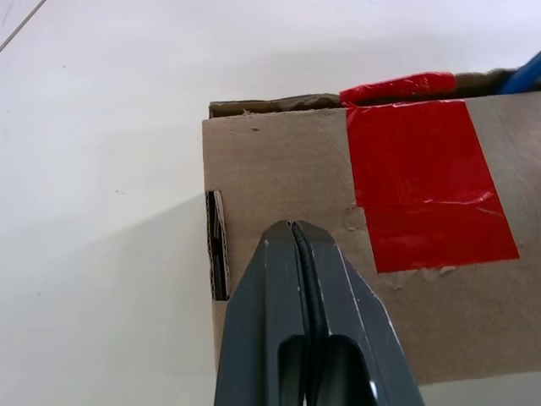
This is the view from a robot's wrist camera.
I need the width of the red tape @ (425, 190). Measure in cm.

roughly 4.6 centimetres

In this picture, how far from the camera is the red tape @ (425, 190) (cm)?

Close to 10.8 centimetres.

